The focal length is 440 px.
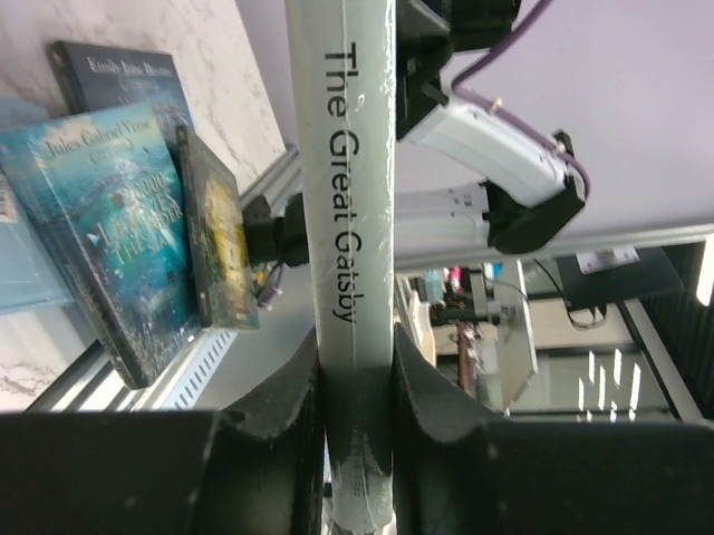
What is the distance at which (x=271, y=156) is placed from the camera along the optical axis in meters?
0.76

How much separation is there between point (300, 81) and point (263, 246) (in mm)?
506

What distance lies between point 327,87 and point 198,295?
377 mm

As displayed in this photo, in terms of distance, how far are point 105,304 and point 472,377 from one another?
4.00 m

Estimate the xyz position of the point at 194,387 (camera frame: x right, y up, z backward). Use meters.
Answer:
(-0.193, -0.135, -0.497)

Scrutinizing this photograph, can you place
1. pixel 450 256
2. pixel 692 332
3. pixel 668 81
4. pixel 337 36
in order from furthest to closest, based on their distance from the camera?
pixel 692 332
pixel 450 256
pixel 668 81
pixel 337 36

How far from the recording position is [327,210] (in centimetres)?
9.7

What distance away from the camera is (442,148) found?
1.338ft

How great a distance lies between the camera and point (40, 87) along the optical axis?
1.182ft

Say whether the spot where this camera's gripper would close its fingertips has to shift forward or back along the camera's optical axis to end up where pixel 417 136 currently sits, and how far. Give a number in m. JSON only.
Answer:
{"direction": "forward", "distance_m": 0.240}

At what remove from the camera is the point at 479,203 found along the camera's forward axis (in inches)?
20.47

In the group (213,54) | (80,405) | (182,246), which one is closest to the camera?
(80,405)

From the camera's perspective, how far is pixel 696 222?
2.634ft

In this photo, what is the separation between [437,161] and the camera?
2.762 ft

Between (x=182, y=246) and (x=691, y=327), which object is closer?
(x=182, y=246)

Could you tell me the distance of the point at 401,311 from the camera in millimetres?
1586

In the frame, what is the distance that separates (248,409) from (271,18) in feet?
2.62

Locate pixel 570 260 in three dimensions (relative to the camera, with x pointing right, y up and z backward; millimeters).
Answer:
(478, 21, -1006)

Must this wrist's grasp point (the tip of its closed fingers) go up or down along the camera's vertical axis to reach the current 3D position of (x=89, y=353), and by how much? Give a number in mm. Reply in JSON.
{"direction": "down", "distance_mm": 55}

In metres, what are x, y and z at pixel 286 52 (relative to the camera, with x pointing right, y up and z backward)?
(-0.136, 0.378, -0.757)

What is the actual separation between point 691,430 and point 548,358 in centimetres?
594.7

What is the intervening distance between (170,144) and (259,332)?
0.30 metres

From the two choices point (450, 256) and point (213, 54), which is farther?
point (450, 256)

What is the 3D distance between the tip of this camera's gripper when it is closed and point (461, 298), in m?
1.52

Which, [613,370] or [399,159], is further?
[613,370]

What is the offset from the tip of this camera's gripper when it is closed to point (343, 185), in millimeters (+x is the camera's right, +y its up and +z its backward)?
(-3, 37, 54)

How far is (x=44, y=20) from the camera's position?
37.1cm
